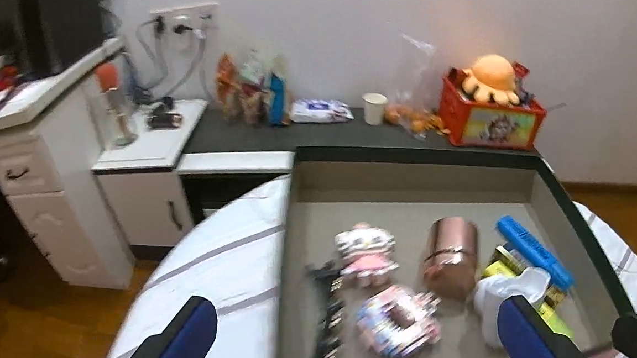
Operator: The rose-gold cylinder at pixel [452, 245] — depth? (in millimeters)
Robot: It's about 265 millimeters away.
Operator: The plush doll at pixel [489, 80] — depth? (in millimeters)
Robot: It's about 975 millimeters away.
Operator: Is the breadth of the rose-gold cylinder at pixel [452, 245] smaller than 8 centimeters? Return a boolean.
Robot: true
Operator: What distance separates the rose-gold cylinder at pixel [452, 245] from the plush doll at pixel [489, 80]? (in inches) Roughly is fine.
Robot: They're about 35 inches apart.
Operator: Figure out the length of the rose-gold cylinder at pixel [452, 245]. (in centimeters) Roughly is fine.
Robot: I make the rose-gold cylinder at pixel [452, 245] about 7 centimeters.
